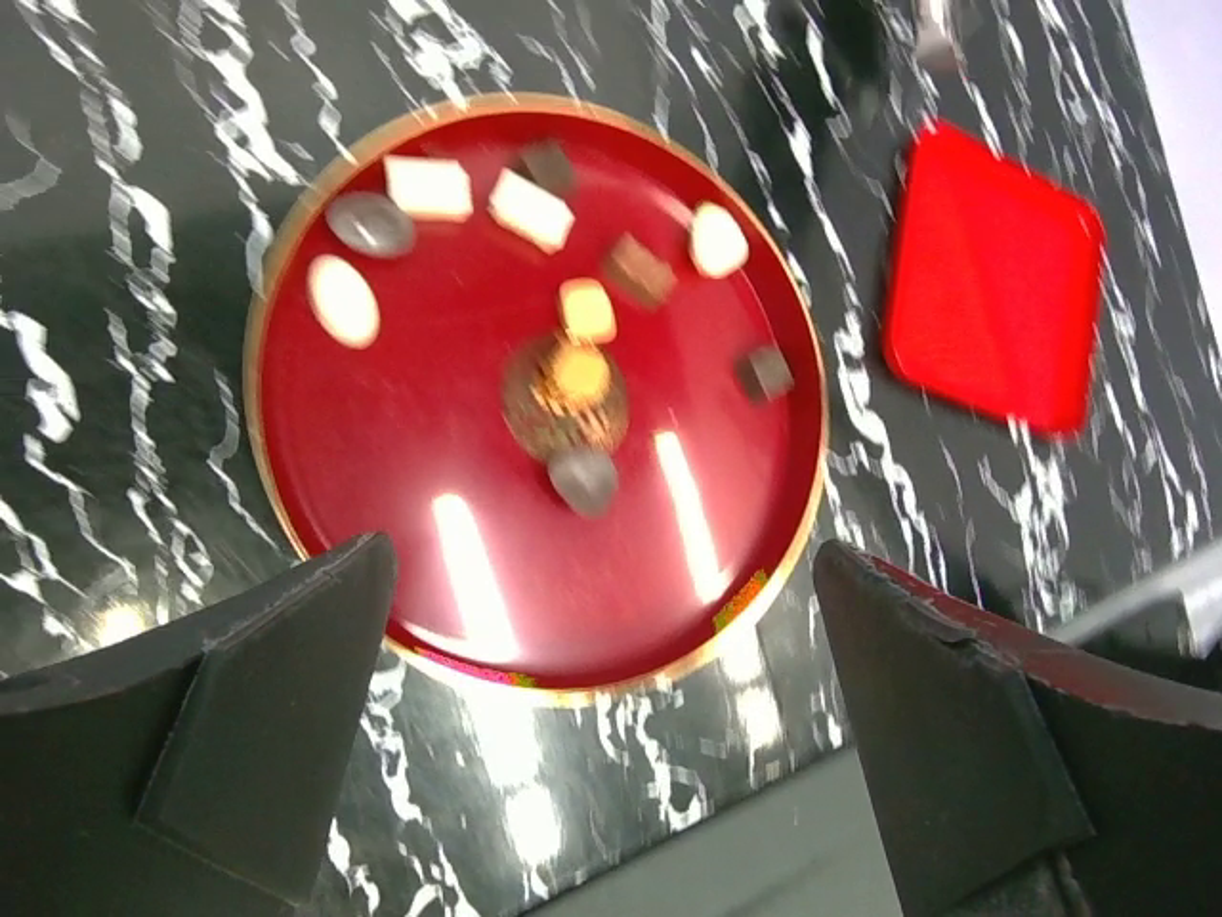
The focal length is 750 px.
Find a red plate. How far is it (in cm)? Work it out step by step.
Position in the image: (388, 438)
Opposite edges: (475, 100), (594, 685)
Apparent size = √((594 - 475)² + (685 - 100)²) = 597 px
Physical size ≈ 29.7 cm
Depth = focal length × physical size / apparent size = 750 × 29.7 / 597 = 37.3 cm
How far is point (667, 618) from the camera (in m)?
0.405
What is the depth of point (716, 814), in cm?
40.9
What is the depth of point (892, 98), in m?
0.513
